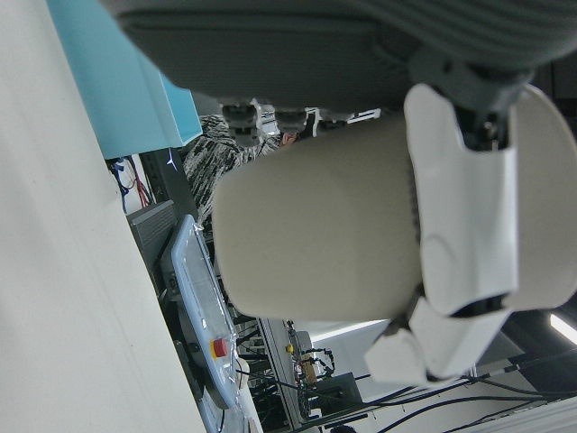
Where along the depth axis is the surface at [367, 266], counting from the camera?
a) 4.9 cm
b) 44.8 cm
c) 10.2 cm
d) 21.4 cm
c

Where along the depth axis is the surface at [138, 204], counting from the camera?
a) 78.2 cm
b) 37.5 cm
a

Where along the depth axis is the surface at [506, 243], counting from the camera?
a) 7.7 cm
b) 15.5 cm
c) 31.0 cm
a

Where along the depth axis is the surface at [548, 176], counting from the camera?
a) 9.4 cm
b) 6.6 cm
a

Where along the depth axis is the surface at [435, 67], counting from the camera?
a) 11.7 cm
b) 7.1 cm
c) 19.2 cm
b

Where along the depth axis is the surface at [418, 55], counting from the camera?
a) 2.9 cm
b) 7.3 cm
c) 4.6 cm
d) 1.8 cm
b

